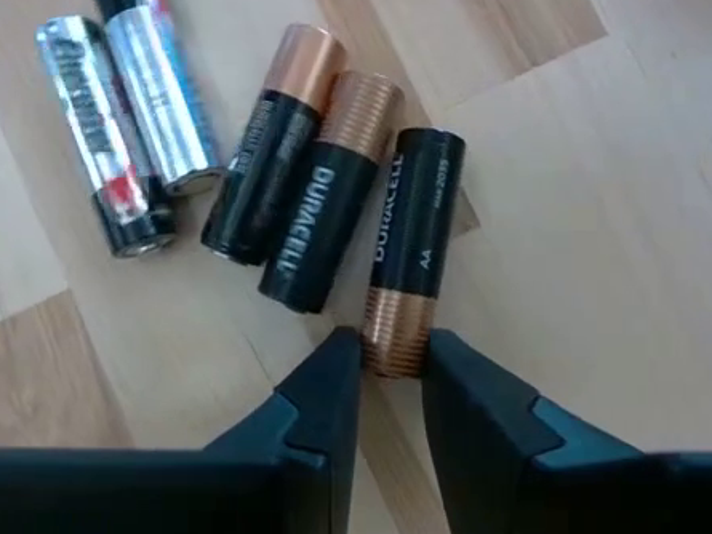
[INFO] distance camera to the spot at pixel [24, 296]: 11 cm
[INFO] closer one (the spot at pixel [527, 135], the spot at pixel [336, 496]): the spot at pixel [336, 496]
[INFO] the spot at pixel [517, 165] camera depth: 11 cm
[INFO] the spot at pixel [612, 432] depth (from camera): 11 cm
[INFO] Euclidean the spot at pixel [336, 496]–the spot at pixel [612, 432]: 7 cm
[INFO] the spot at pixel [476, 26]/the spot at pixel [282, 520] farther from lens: the spot at pixel [476, 26]
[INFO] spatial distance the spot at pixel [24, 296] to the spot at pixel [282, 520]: 10 cm
